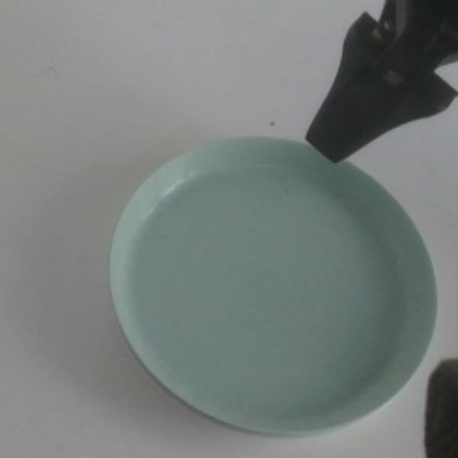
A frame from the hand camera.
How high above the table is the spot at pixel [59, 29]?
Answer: About 0.000 metres
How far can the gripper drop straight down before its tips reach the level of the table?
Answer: About 0.336 metres
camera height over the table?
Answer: About 0.452 metres
